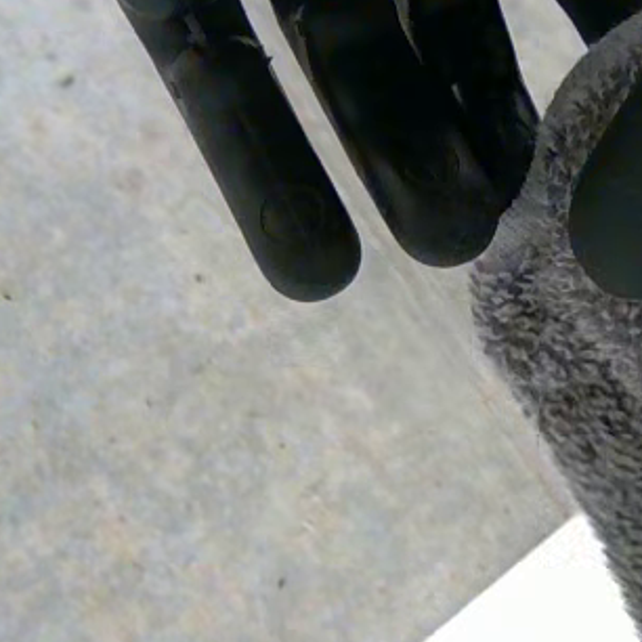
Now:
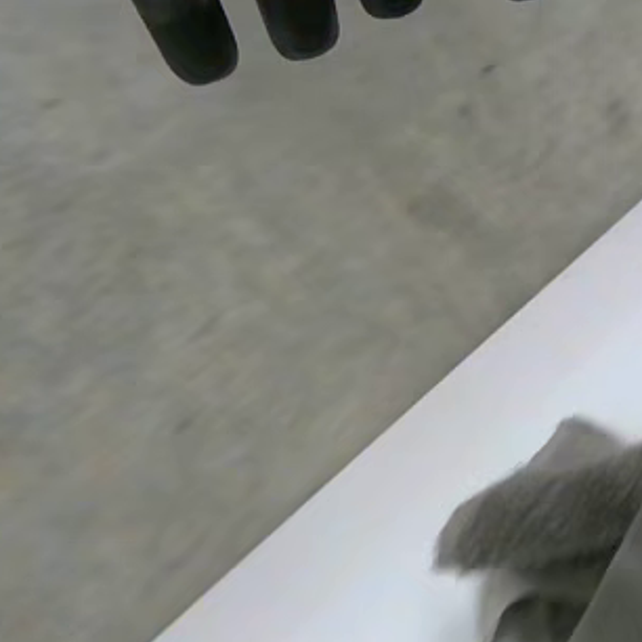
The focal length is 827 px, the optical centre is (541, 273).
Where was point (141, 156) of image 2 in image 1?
[270, 326]
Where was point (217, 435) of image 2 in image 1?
[312, 595]
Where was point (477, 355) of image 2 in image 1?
[567, 529]
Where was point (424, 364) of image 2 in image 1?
[515, 534]
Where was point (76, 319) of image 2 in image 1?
[198, 475]
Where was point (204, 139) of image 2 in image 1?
[326, 312]
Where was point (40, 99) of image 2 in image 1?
[190, 274]
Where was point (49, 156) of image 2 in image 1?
[191, 324]
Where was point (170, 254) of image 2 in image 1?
[287, 417]
